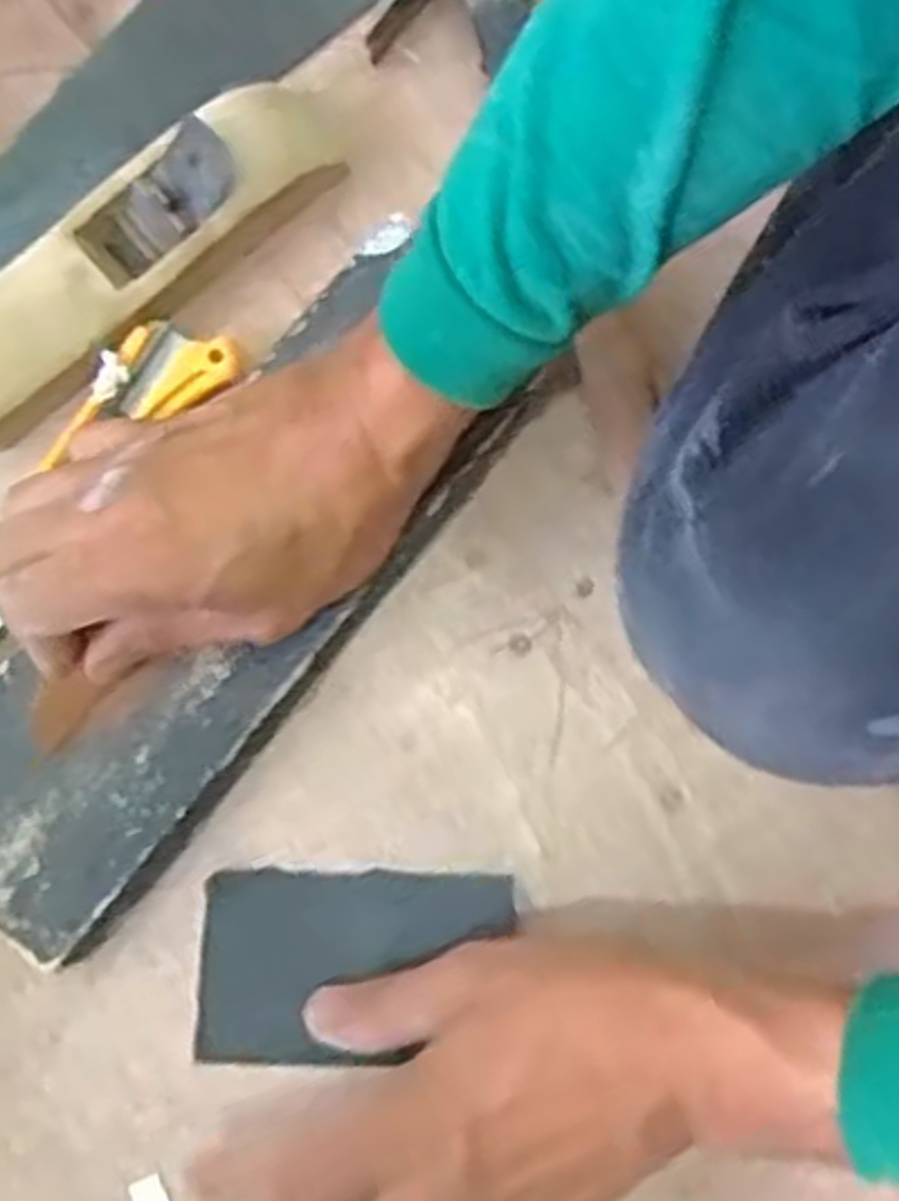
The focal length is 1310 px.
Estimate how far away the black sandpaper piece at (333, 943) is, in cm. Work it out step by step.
Edge pixels: (202, 921), (519, 927)
Physical size ≈ 11.6 cm
Size in pixels = √((519 − 202)² + (927 − 921)²) = 317 px
Distance = focal length × physical size / size in pixels = 1310 × 11.6 / 317 = 47.9 cm
